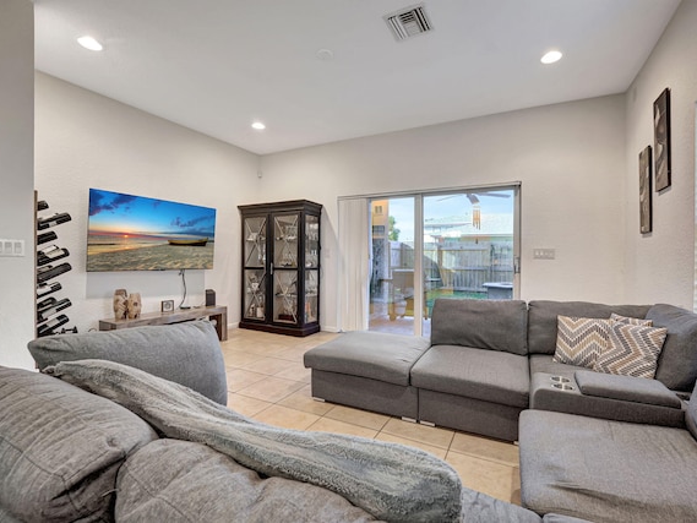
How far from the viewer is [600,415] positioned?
145 centimetres

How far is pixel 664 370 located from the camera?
5.44 feet

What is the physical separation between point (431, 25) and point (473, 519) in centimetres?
289

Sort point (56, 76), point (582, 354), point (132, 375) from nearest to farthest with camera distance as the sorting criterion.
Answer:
point (132, 375) < point (582, 354) < point (56, 76)

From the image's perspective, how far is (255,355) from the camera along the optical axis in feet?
12.3

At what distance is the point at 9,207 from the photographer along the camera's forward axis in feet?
7.27

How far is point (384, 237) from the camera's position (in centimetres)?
462

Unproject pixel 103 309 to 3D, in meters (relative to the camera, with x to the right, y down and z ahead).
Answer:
(-2.66, 0.52, 3.63)

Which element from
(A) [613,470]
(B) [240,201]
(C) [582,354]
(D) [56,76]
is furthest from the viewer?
(B) [240,201]

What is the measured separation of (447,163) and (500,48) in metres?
1.55

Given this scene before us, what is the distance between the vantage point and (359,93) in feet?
11.1

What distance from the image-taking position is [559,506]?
0.93 metres

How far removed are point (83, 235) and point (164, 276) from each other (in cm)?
95

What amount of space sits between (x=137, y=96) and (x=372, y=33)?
8.74 ft

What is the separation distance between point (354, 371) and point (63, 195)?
3359 millimetres

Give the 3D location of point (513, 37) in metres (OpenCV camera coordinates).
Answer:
(1.31, -1.77, 2.47)

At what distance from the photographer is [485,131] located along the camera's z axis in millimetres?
3839

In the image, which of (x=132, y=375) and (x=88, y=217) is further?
(x=88, y=217)

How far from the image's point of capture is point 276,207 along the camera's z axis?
4809 mm

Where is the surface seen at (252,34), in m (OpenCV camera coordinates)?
(-0.73, -1.76, 2.53)

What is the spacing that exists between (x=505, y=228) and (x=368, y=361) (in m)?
2.62

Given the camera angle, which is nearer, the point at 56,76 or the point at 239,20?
the point at 239,20
